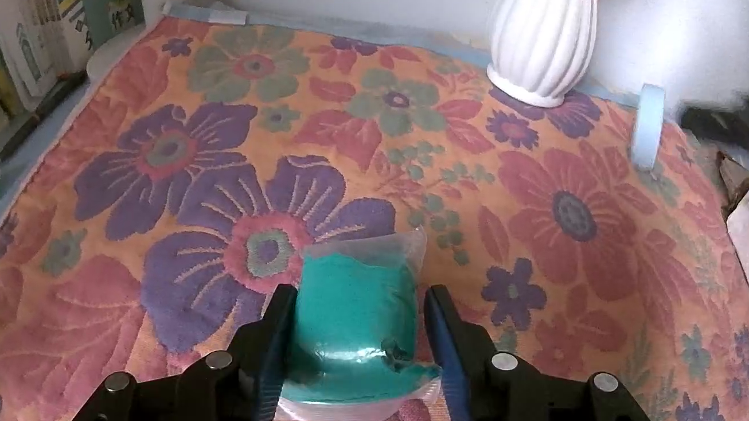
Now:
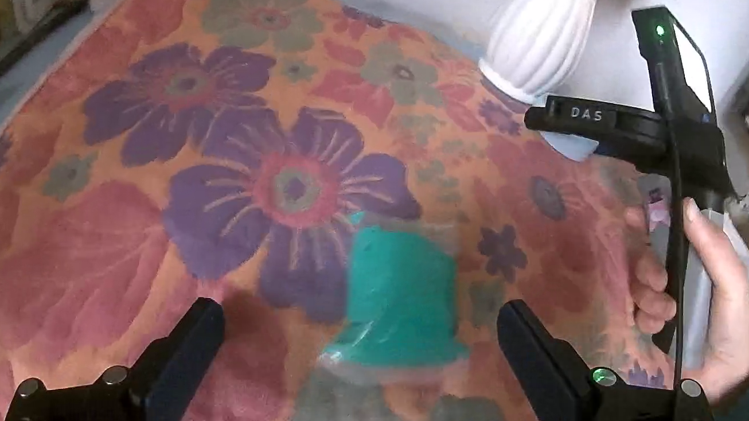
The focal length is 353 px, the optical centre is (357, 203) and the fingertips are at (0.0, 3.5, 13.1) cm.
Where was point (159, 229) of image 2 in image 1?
[135, 303]
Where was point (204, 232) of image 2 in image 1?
[175, 304]
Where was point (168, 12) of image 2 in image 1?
[153, 76]
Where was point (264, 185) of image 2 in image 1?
[235, 250]
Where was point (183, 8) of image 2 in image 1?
[167, 70]
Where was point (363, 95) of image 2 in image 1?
[349, 133]
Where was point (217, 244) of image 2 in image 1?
[187, 315]
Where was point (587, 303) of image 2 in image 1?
[625, 336]
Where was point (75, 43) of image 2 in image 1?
[69, 120]
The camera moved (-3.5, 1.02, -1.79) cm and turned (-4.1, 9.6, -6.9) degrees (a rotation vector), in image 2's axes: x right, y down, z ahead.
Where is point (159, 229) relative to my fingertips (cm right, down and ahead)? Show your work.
In image 1: (135, 303)
Lens distortion: too large to triangulate
Depth by eye ≈ 12.1 cm
Right of the camera ≈ -7.7 cm
Down from the camera ≈ 1.0 cm
Offset = (right, down, depth) - fingertips = (-7.7, 1.0, 12.1) - (0.0, 3.5, 13.1) = (-7.7, -2.5, -1.0) cm
If I closed now, would that point be between the fingertips? no
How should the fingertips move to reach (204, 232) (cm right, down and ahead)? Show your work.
In image 1: (175, 304)
Lens distortion: too large to triangulate
Depth by eye ≈ 12.7 cm
Right of the camera ≈ -5.9 cm
Down from the camera ≈ 1.1 cm
Offset = (right, down, depth) - fingertips = (-5.9, 1.1, 12.7) - (0.0, 3.5, 13.1) = (-5.9, -2.4, -0.4) cm
If I closed now, would that point be between the fingertips? no
